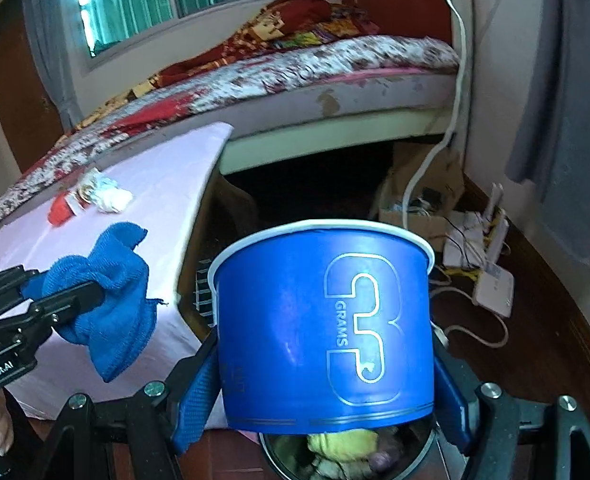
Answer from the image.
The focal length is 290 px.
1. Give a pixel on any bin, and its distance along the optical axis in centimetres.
(289, 471), 27.9 cm
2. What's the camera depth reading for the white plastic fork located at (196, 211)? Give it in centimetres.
Not found
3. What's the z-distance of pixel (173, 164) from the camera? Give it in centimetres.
52.5 cm
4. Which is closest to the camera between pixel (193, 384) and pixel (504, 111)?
Pixel (193, 384)
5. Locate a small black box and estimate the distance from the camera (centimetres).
Not found
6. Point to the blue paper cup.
(323, 328)
